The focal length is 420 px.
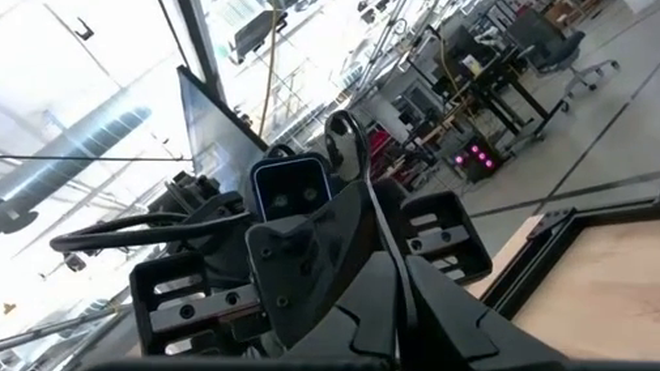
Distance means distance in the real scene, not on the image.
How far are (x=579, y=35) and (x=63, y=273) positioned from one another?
5424 millimetres

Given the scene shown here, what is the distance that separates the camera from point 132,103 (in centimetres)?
362.7

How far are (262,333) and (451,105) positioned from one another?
4.893 meters

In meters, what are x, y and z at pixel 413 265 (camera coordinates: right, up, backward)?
(0.019, -0.018, -0.093)

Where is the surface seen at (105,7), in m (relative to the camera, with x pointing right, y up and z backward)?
(-1.497, 1.193, -3.000)

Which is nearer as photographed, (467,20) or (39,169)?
(39,169)

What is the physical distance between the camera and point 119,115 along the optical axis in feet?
11.803

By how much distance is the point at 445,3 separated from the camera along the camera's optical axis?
15.419ft

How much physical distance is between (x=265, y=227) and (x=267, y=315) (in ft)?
0.134

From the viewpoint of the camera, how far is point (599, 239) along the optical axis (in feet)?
1.673

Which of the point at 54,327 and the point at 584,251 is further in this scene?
the point at 54,327

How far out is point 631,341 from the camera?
0.346 meters

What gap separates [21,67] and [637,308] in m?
3.552

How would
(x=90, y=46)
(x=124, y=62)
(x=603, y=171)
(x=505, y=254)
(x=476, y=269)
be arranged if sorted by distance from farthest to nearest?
(x=124, y=62) → (x=90, y=46) → (x=603, y=171) → (x=505, y=254) → (x=476, y=269)

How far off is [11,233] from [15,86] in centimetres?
112.2

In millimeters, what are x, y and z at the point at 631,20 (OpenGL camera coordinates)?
(3447, 1890, -4645)

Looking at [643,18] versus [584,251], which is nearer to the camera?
[584,251]

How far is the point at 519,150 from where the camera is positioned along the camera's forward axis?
4575mm

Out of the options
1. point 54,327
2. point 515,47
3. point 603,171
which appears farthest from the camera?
point 515,47

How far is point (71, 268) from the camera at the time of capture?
12.097 ft

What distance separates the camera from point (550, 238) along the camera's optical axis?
0.575 metres

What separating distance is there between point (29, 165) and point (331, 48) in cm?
287.7

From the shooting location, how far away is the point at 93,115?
348.4cm
